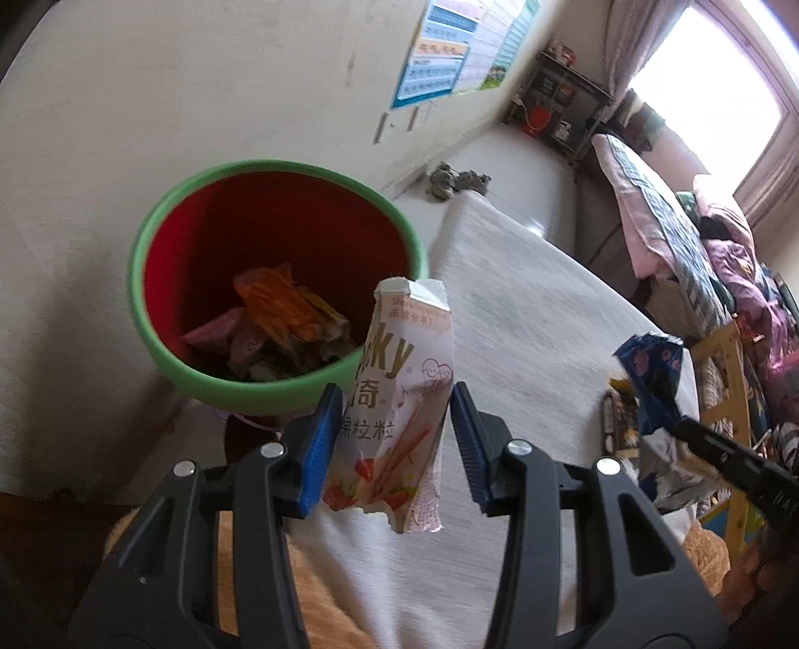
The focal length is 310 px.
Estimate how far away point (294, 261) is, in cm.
36.7
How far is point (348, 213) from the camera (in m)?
0.31
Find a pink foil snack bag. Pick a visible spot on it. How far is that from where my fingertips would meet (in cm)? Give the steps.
Where the fingertips would meet: at (397, 394), depth: about 13.1 cm
Pink foil snack bag: at (387, 458), depth: about 10.0 cm
Forward = object depth - fingertip depth = 10.0 - 13.1 = -3.1 cm
Right of the fingertips: about -0.4 cm
Down from the fingertips: about 1.6 cm
Straight-line distance = sqrt(forward^2 + right^2 + down^2) = sqrt((-3.1)^2 + (-0.4)^2 + 1.6^2) = 3.5 cm
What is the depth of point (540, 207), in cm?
135.4
